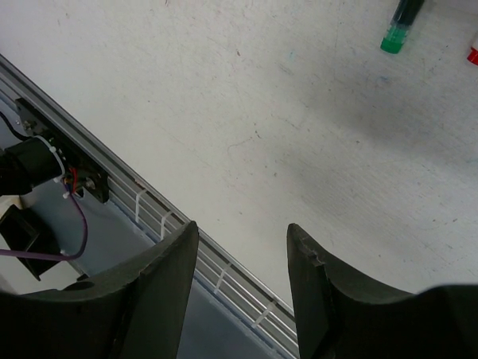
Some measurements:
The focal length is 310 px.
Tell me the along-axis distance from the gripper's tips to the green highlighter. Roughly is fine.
roughly 3 in
